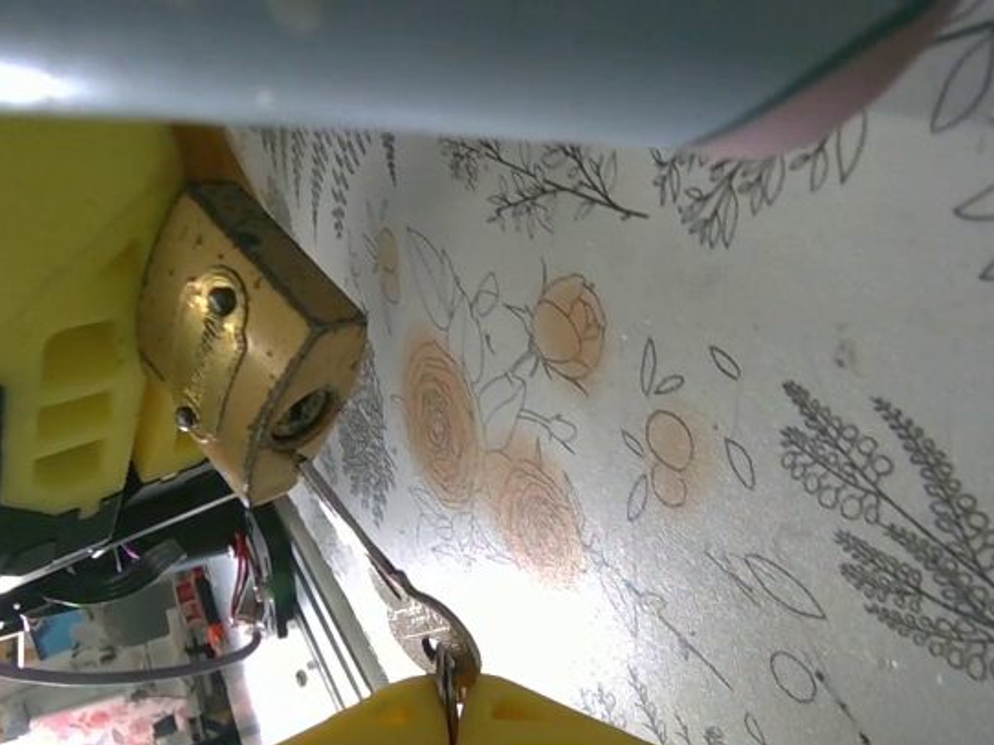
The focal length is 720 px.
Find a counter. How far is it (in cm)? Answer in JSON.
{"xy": [767, 457], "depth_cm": 8.2}
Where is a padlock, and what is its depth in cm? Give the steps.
Position in the image: (244, 338)
Endpoints: (153, 249), (327, 433)
Apparent size = √((327 - 153)² + (433 - 249)²) = 253 px
Actual size ≈ 2.9 cm
Distance from the camera = focal length · actual size / apparent size = 720 · 2.9 / 253 = 8.3 cm
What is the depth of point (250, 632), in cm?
48.8
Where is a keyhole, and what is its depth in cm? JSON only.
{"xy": [299, 417], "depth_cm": 8.4}
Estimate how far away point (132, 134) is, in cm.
7.6
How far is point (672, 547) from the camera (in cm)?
10.0
